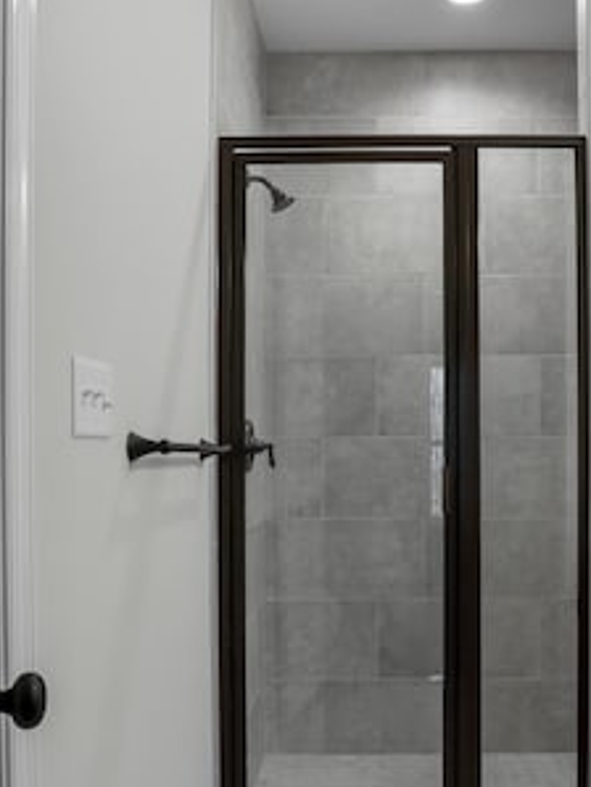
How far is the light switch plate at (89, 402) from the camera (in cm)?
125.7
